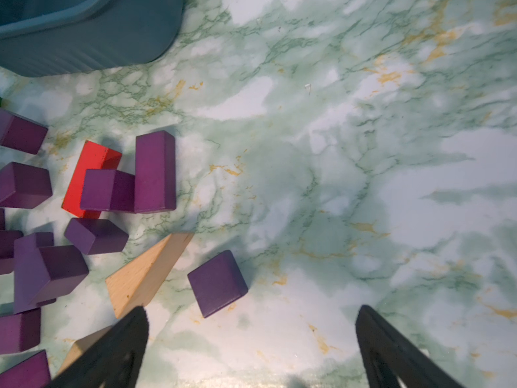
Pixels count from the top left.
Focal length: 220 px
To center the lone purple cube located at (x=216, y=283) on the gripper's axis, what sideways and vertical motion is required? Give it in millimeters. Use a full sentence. To center the lone purple cube located at (x=216, y=283) on the tool axis, the gripper moves 20 mm to the left and 25 mm down.
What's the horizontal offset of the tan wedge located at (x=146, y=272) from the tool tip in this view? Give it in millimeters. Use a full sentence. The side-to-side move that centers the gripper on the tan wedge located at (x=146, y=272) is 64 mm to the left.
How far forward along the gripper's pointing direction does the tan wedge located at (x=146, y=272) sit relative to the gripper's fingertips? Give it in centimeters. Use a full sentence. Counting only the direction the gripper points, the tan wedge located at (x=146, y=272) is ahead of the jaw tips by 4.2 cm.
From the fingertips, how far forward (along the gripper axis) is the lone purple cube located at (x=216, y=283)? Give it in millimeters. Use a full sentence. To be level with the lone purple cube located at (x=216, y=283), the gripper must still advance 41 mm.
